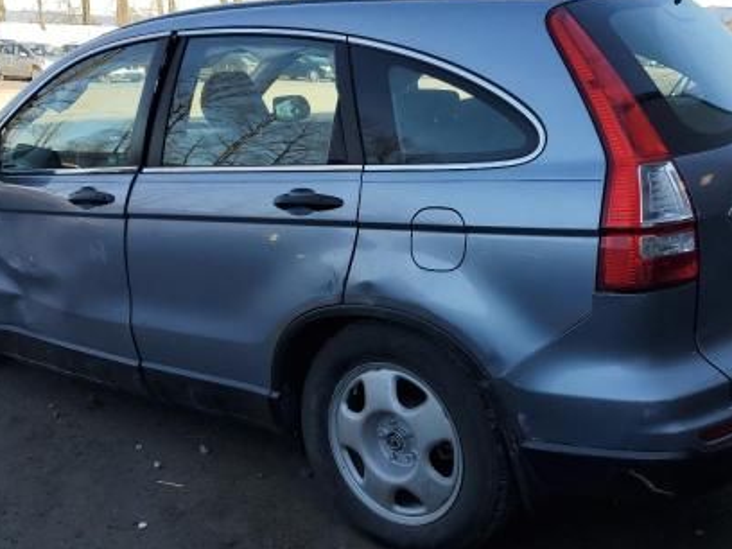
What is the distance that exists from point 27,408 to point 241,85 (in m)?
1.93

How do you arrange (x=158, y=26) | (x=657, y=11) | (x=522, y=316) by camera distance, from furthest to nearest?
(x=158, y=26)
(x=657, y=11)
(x=522, y=316)

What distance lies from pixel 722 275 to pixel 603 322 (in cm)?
39

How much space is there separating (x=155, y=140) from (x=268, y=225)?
0.69 m

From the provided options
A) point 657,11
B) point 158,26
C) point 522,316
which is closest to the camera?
point 522,316

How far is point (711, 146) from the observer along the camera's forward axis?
241 cm

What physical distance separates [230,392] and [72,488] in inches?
29.9

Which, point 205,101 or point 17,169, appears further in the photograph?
point 17,169

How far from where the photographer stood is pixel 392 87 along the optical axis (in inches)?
105

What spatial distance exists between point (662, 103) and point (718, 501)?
153cm

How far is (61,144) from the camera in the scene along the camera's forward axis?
3.62 m

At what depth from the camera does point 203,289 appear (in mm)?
3083

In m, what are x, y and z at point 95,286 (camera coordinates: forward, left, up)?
(3.44, 1.04, -0.04)

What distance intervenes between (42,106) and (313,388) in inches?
71.5

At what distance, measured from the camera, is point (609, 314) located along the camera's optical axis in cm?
225

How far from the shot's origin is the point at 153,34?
333cm

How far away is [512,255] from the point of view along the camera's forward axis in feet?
7.69

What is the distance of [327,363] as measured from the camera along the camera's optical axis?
284cm

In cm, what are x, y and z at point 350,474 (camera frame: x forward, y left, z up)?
(295, 5, -66)

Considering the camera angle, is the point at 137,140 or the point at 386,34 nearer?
the point at 386,34

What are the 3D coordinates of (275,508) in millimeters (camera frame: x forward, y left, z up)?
(3194, 321, -831)

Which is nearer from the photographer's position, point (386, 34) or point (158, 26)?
point (386, 34)

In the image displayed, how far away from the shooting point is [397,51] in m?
2.65
